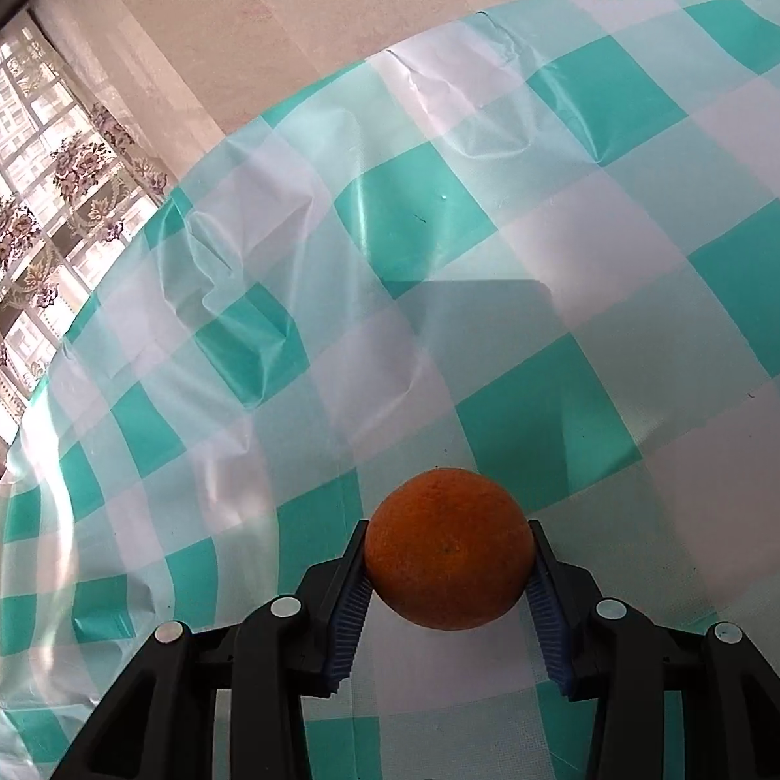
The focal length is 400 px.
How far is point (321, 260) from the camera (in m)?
0.167
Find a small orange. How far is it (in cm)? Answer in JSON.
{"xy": [447, 543], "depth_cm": 8.6}
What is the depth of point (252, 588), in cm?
18.2
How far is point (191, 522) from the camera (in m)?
0.215
